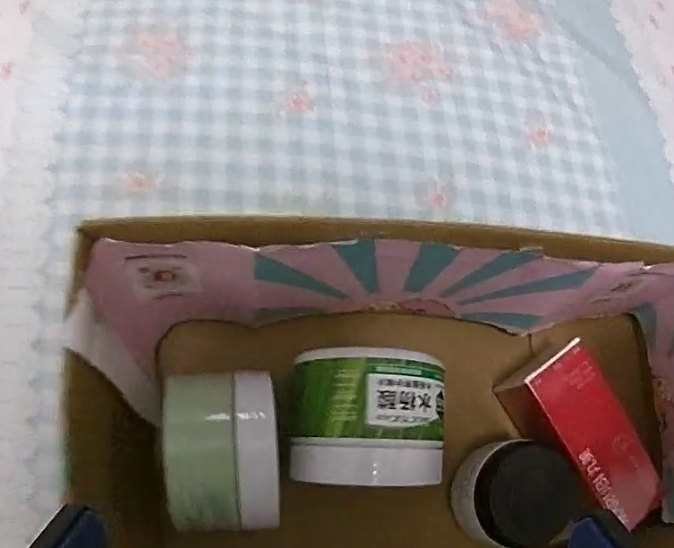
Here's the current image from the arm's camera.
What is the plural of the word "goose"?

Geese.

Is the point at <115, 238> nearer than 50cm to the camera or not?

Yep.

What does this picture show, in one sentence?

It shows an open cardboard box holding a few tubs and a small red box, set on a checked floral cloth.

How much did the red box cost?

The photo doesn't show what the red box cost.

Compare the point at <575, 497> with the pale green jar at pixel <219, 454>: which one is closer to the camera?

The pale green jar at pixel <219, 454>.

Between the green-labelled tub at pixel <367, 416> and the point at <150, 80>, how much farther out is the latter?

Approx. 11.3cm.

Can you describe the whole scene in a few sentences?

An open cardboard box with a torn pink and teal lining sits on a pale blue and white checked cloth with pink flowers. Inside it are a pale green jar with a white lid, a tub with a green label, a round container with a black top and a red box. Dark tips, probably the gripper's, show at the bottom corners.

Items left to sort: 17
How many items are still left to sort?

There are 17 items left to sort.

